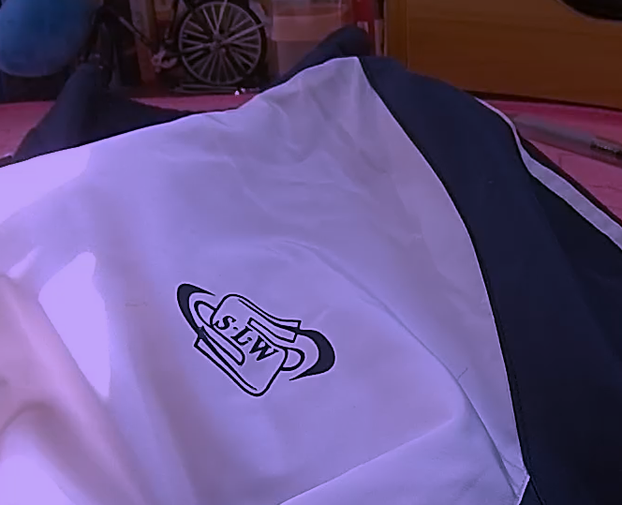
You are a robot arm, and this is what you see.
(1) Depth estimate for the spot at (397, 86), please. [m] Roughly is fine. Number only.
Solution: 0.24
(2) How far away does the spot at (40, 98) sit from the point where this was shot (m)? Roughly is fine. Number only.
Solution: 0.51
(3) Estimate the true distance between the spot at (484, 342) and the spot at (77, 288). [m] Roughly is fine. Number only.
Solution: 0.10
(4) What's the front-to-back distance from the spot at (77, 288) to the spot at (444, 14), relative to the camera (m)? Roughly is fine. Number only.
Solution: 0.21
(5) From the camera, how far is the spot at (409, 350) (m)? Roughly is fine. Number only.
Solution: 0.16
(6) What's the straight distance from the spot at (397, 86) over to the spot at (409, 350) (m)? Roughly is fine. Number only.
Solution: 0.11
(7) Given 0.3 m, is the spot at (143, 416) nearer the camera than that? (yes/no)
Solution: yes
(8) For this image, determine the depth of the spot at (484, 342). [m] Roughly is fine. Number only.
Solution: 0.17
